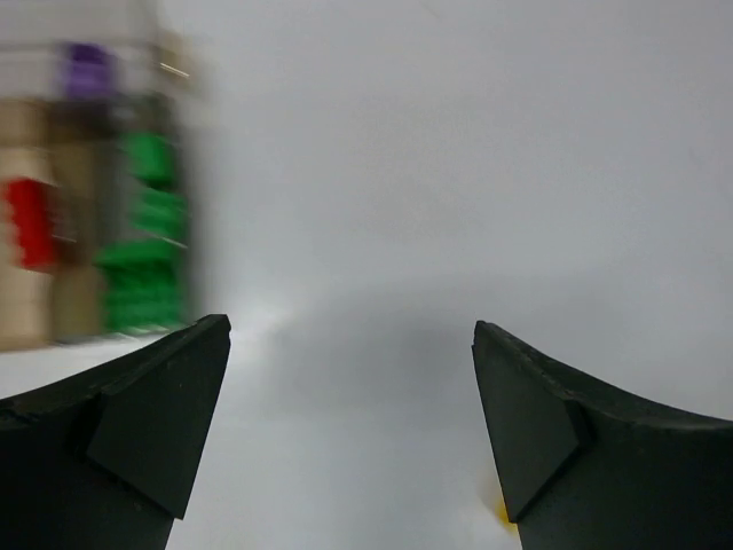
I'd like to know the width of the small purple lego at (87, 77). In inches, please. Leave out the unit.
1.3
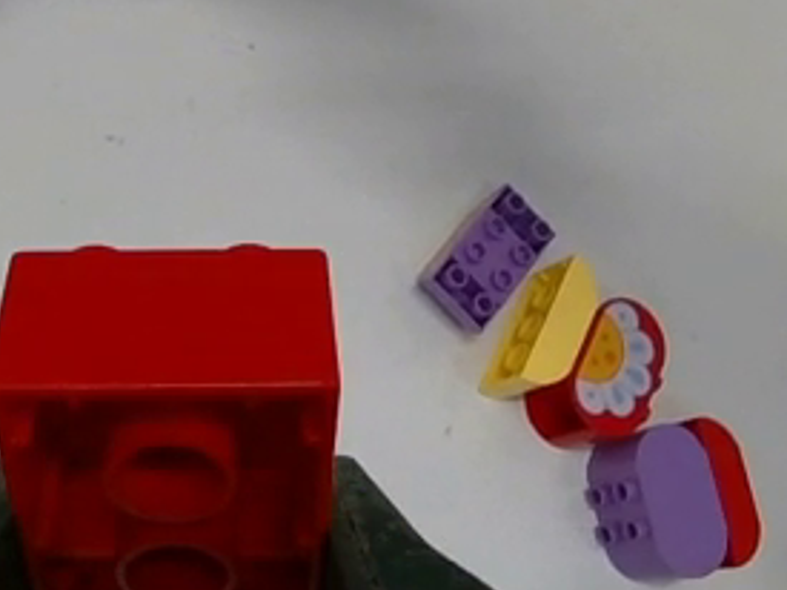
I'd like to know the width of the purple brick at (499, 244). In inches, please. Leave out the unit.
1.3
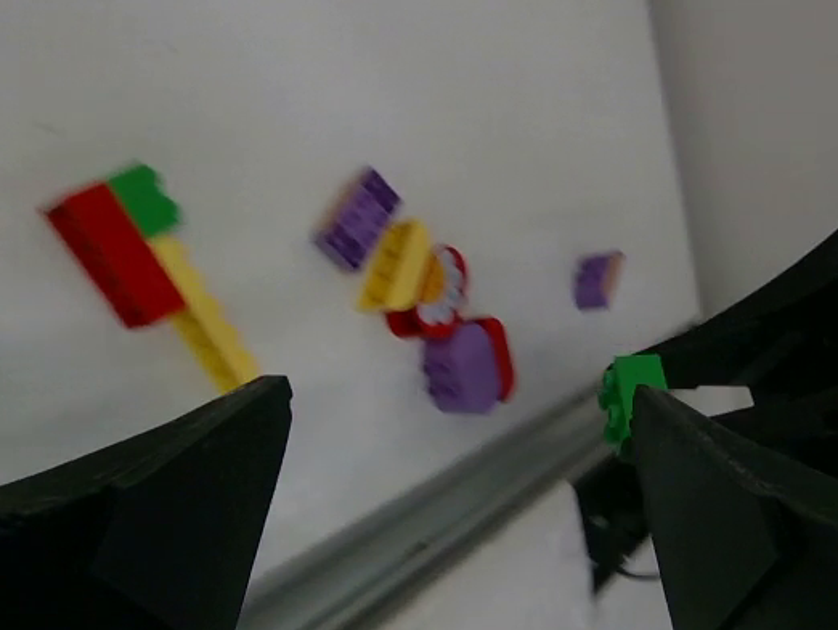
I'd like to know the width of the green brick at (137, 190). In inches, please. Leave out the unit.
0.7
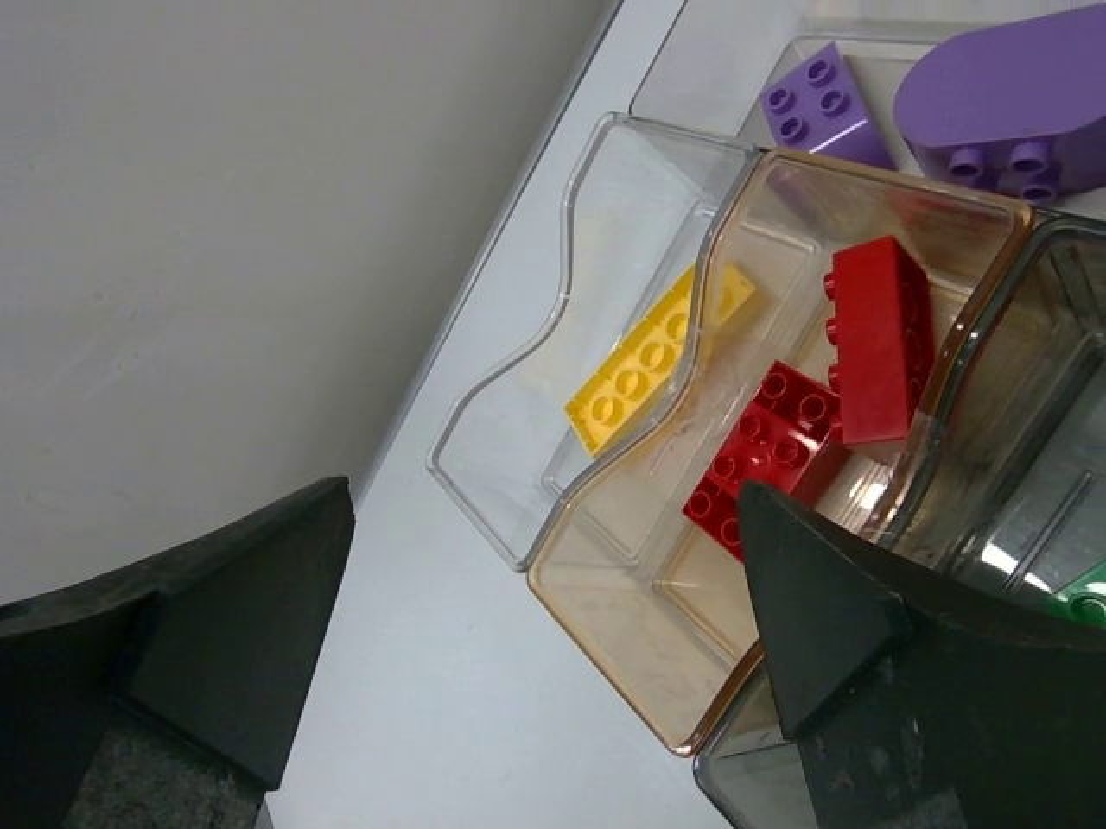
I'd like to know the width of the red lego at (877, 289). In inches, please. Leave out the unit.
1.2
